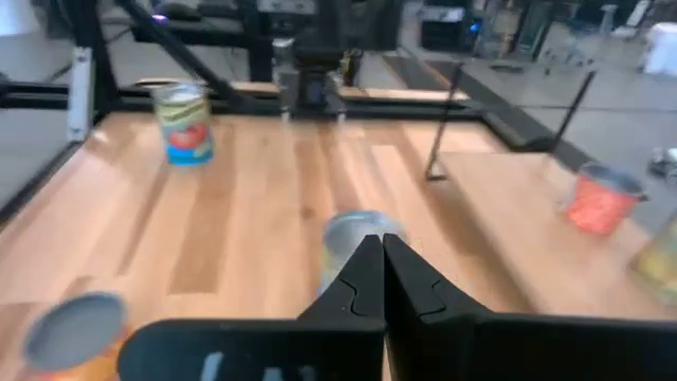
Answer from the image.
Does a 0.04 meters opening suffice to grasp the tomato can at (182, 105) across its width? no
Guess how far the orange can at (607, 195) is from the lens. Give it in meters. About 0.370 meters from the camera.
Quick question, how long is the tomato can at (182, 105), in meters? around 0.112 meters
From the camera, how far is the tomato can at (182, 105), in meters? Its depth is about 0.450 meters.
